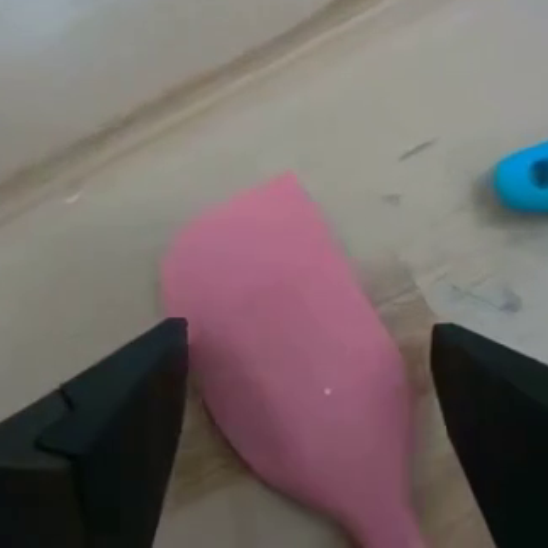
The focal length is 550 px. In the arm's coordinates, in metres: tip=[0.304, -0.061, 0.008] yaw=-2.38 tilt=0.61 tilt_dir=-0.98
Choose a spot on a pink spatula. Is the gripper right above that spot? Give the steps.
Pink spatula: pixel (297, 369)
Where the gripper would land: (301, 347)
Gap right in the picture ≈ -0.001 m
Gap up in the picture ≈ -0.004 m
Picture right, in the arm's axes = (cos(yaw), sin(yaw)) = (cos(-2.38), sin(-2.38)) = (-0.724, -0.690)
Picture up, in the arm's axes = (-sin(yaw), cos(yaw)) = (0.690, -0.724)
Move = gap right × picture right + gap up × picture up = -0.001 × (-0.724, -0.690) + (-0.004) × (0.690, -0.724) = (-0.002, 0.004) m
Goal = tip + move = (0.304, -0.061) + (-0.002, 0.004) = (0.302, -0.057) m
Distance to move = √((-0.002)² + 0.004²) = 0.004 m
Lined up (within 0.02 m)? 0.004 < 0.02, so yes
